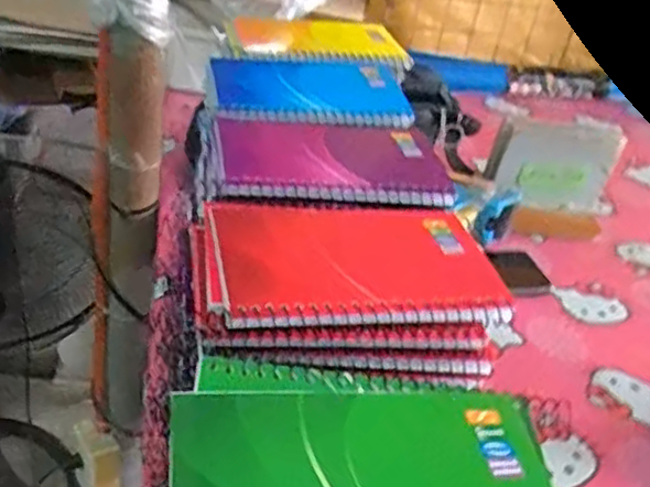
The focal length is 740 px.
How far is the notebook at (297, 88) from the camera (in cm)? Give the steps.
Edge pixels: (206, 87), (406, 97)
Physical size ≈ 13.8 cm
Apparent size = √((406 - 206)² + (97 - 87)²) = 200 px
Depth = focal length · physical size / apparent size = 740 · 13.8 / 200 = 51.1 cm
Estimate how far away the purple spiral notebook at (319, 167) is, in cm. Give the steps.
Edge pixels: (217, 155), (445, 170)
Physical size ≈ 13.6 cm
Apparent size = √((445 - 217)² + (170 - 155)²) = 228 px
Depth = focal length · physical size / apparent size = 740 · 13.6 / 228 = 44.1 cm
